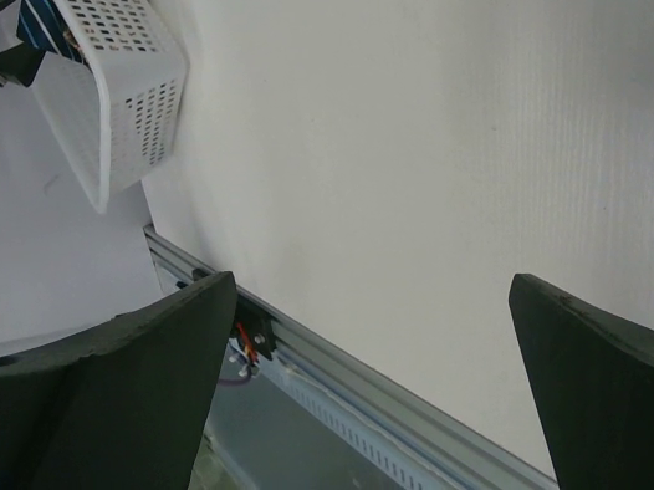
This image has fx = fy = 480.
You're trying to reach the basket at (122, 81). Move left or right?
left
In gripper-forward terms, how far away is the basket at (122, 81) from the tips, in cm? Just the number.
29.0
